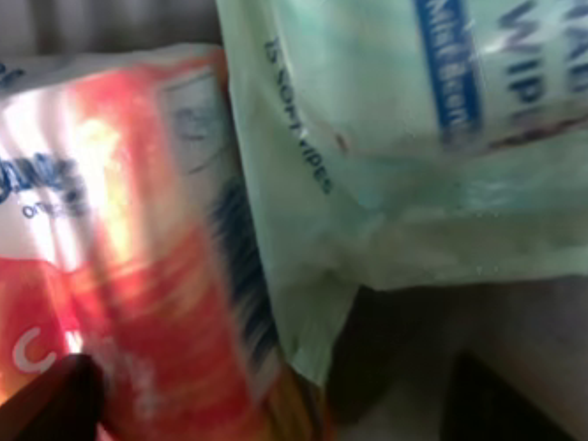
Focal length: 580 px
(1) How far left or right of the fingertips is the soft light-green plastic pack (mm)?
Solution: 28 to the right
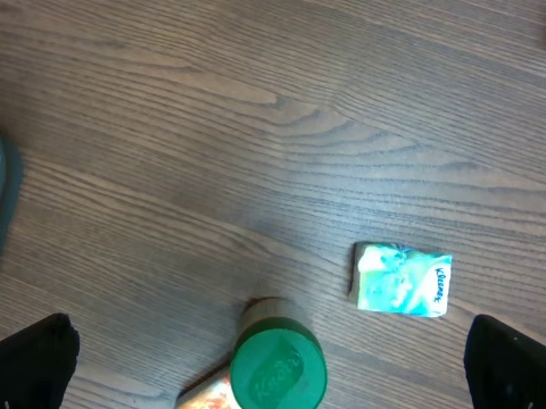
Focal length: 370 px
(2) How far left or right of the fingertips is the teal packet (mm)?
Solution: 118 to the right
